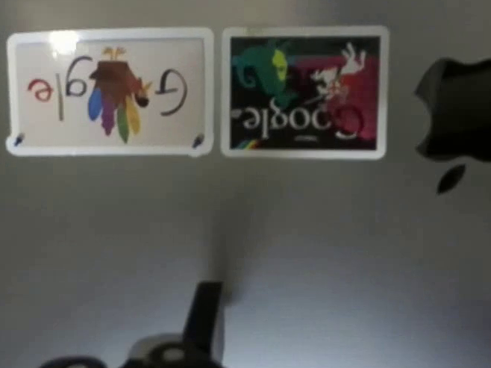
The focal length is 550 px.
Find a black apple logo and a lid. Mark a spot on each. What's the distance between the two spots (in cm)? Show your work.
Black apple logo: pixel (473, 110), depth ≈ 15.4 cm
Lid: pixel (342, 226), depth ≈ 16.3 cm
Difference in the image plane ≈ 4.8 cm
Depth difference = 16.3 - 15.4 = 0.9 cm
Total distance = sqrt(difference in the image plane^2 + depth difference^2) = sqrt(4.8^2 + 0.9^2) = 4.9 cm
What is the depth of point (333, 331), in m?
0.168
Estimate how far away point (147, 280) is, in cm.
17.4
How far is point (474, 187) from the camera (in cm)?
15.7
